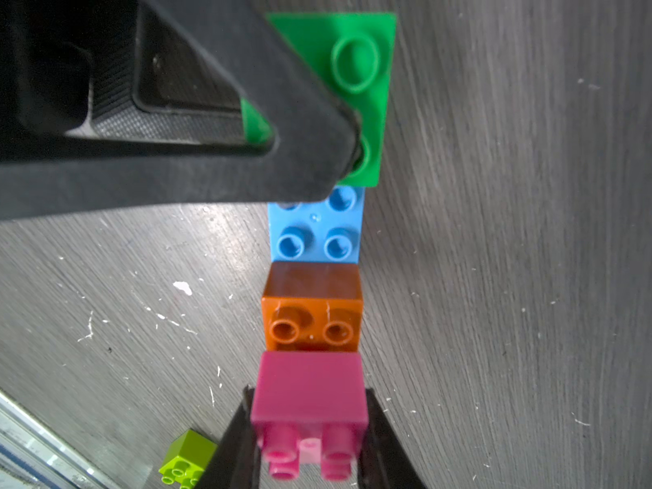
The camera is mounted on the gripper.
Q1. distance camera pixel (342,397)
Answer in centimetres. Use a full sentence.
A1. The z-distance from the camera to pixel (342,397) is 7.3 centimetres.

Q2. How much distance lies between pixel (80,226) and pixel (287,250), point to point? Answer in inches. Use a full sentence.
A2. Pixel (80,226) and pixel (287,250) are 5.1 inches apart.

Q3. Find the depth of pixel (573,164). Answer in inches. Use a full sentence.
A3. In this image, the depth of pixel (573,164) is roughly 4.7 inches.

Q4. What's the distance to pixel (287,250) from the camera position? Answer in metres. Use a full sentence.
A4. From the viewpoint of this photo, pixel (287,250) is 0.084 metres away.

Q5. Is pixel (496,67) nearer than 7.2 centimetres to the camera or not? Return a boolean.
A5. false

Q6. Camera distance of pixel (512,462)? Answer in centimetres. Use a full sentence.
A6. Relative to the camera, pixel (512,462) sits at a depth of 20.6 centimetres.

